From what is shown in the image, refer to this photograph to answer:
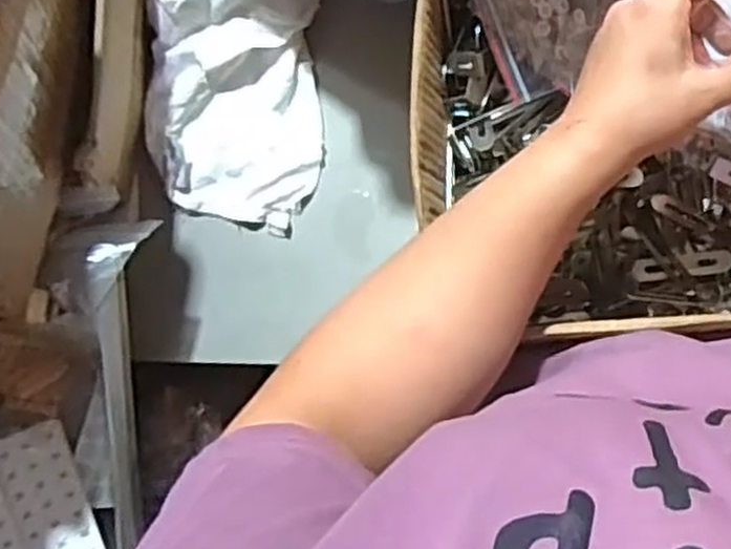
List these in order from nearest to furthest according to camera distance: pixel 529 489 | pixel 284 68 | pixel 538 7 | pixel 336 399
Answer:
pixel 529 489 < pixel 336 399 < pixel 538 7 < pixel 284 68

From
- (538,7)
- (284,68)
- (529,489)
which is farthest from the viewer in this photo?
(284,68)

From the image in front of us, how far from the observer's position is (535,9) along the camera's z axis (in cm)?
47.4

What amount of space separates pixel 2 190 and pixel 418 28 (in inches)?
8.77

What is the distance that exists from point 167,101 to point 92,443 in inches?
8.94

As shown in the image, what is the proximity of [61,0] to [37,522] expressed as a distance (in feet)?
0.967

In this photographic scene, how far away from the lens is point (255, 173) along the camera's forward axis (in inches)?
23.09

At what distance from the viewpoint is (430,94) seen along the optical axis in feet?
1.519

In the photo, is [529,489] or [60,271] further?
[60,271]

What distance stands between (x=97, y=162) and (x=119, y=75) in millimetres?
57

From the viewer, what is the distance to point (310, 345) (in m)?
0.397

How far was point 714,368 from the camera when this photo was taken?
37.6 cm

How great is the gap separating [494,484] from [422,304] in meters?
0.123

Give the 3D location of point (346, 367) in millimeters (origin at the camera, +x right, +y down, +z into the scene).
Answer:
(-6, 42, 379)

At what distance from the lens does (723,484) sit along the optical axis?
10.22 inches

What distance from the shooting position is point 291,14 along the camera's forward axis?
21.97 inches

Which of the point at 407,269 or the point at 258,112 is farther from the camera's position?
the point at 258,112

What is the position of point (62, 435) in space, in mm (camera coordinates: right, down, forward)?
(-171, 92, 530)

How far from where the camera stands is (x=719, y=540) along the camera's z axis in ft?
0.774

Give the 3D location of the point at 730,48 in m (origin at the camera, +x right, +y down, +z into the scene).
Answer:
(0.199, -0.124, 0.396)

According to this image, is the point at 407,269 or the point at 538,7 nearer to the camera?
the point at 407,269

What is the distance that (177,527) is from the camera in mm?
334

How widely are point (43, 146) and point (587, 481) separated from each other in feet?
1.114
